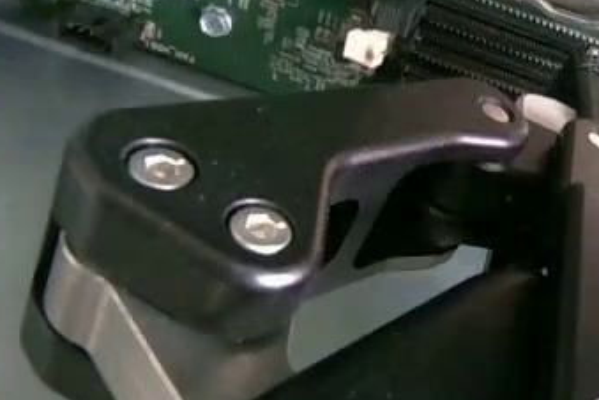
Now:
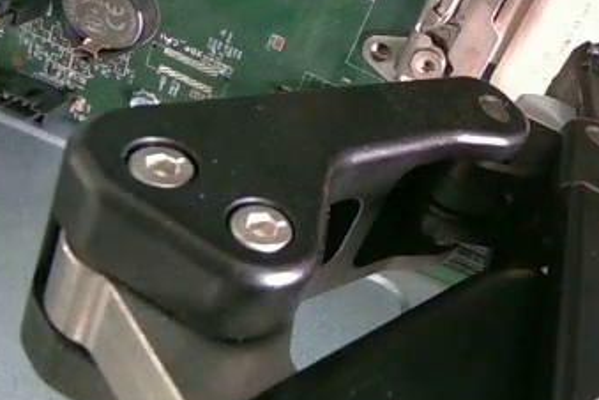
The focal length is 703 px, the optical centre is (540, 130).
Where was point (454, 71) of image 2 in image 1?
out of view
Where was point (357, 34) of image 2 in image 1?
out of view
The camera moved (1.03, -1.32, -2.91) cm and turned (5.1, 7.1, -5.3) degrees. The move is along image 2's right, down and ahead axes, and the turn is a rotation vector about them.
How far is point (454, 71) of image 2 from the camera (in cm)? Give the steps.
Same point in image 1: out of view, so can't triangulate
Depth ≈ 17.9 cm
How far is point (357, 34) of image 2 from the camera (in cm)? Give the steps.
Same point in image 1: out of view, so can't triangulate
Depth ≈ 18.4 cm
